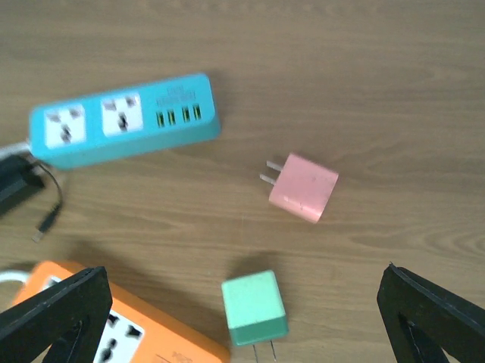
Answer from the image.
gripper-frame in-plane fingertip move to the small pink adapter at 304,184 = 4.6 centimeters right, 3.1 centimeters down.
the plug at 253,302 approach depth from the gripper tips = 7.8 centimeters.
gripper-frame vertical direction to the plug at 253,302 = Down.
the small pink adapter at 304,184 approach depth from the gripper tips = 13.3 centimeters.
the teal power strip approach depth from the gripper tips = 17.3 centimeters.
